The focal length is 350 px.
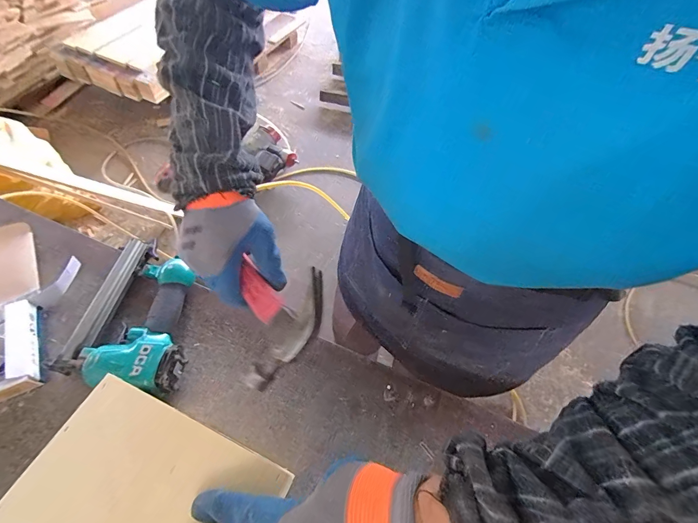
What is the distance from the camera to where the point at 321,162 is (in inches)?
72.56

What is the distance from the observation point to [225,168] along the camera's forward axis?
0.358 meters

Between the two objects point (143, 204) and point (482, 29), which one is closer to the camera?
point (482, 29)

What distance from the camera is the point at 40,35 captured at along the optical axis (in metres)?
1.769

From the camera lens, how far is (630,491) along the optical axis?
0.188 m

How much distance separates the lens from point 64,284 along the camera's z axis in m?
0.514

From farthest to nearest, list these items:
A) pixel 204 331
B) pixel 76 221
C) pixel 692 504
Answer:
pixel 76 221, pixel 204 331, pixel 692 504

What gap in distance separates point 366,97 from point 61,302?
0.524 meters

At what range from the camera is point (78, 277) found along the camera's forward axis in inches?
20.99

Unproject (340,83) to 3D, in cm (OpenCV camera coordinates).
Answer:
(-5.1, -107.1, 208.8)

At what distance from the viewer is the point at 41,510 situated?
28.9 centimetres

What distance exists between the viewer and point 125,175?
1.614 metres

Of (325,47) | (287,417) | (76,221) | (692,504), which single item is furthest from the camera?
(325,47)

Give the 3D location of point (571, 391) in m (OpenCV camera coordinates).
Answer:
(0.806, 0.470, 1.255)

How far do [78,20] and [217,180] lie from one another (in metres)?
2.305

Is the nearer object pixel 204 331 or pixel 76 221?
pixel 204 331

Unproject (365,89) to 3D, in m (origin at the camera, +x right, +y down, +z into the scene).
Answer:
(0.015, -0.155, 0.312)

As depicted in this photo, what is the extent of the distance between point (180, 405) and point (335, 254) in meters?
1.084

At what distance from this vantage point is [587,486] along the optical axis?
198mm

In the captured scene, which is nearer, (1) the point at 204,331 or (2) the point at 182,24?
(2) the point at 182,24

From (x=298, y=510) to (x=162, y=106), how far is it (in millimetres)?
2091

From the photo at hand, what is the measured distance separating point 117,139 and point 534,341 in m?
2.039

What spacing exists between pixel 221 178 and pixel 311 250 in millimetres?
1172
